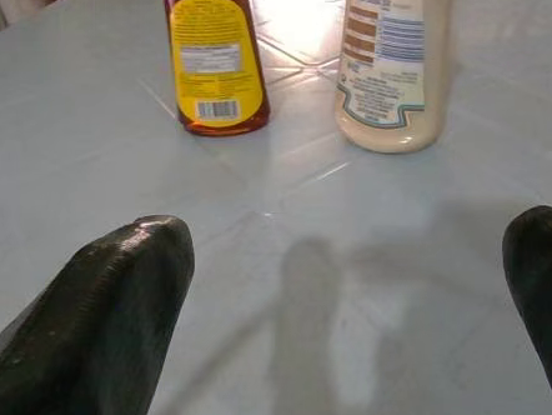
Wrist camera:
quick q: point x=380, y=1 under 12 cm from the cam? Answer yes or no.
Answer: No
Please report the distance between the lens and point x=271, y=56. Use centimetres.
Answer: Approximately 41.1 cm.
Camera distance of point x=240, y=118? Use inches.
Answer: 11.9 in from the camera.
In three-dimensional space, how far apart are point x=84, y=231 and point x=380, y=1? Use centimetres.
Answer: About 17.6 cm apart.
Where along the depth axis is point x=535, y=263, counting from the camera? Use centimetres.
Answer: About 8.7 cm from the camera.
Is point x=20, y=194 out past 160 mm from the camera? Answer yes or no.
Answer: Yes
